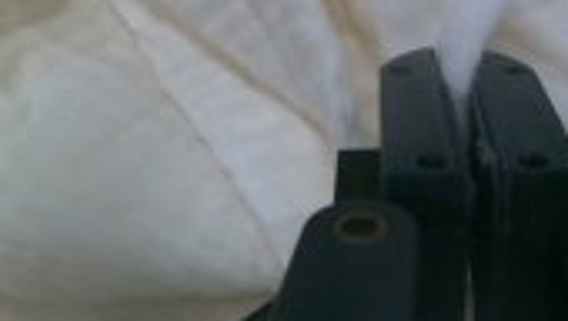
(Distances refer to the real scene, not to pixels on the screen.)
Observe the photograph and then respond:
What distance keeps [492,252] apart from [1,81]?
0.085 m

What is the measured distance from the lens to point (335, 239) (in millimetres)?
68

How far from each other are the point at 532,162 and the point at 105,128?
0.208 ft

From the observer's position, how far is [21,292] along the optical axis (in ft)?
0.360

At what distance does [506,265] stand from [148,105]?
0.063 metres

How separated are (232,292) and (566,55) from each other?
0.057 m

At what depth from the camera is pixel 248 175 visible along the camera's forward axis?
0.338ft

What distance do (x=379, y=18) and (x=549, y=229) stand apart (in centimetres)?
5.4

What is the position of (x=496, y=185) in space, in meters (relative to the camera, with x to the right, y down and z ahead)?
(0.022, 0.003, 0.074)

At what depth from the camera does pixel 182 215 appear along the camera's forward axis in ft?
0.333

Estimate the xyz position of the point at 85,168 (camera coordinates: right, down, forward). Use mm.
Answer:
(-27, 1, 106)

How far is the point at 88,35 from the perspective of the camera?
13.3 centimetres

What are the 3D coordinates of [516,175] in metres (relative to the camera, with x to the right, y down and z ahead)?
(0.023, 0.002, 0.071)

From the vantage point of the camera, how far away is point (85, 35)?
5.23 inches

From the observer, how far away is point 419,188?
7.5 cm

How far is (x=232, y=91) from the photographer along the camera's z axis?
0.384 ft

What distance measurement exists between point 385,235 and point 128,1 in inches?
3.47

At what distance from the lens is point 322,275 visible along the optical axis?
0.064 meters
